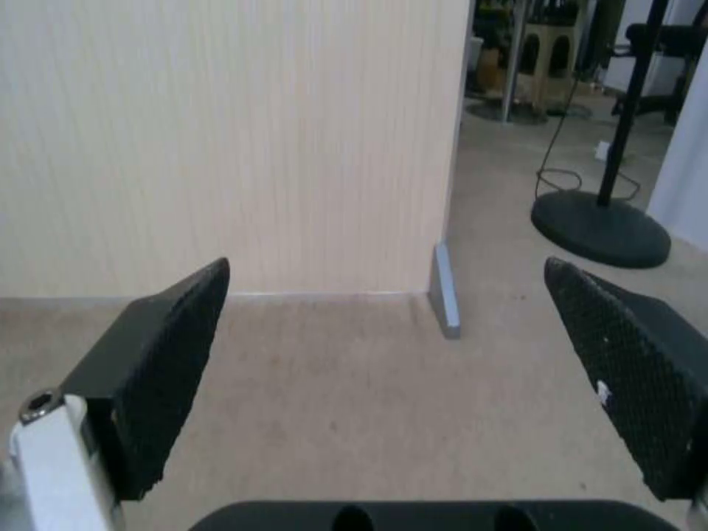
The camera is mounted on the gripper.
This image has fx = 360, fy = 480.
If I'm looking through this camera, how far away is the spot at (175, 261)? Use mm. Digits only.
798
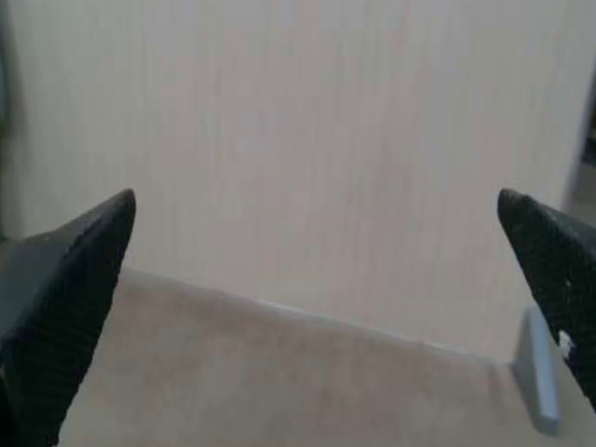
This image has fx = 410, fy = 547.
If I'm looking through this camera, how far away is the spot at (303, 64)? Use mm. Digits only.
732
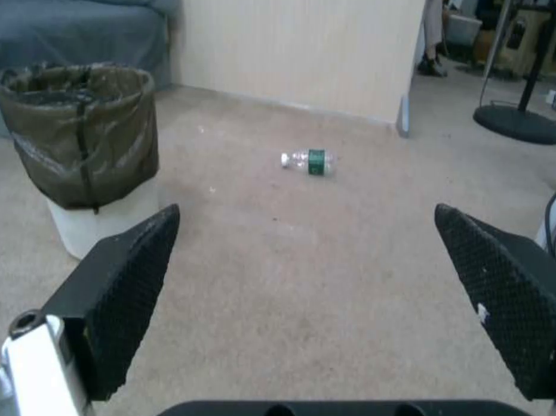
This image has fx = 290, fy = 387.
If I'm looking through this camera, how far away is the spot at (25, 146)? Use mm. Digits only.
474
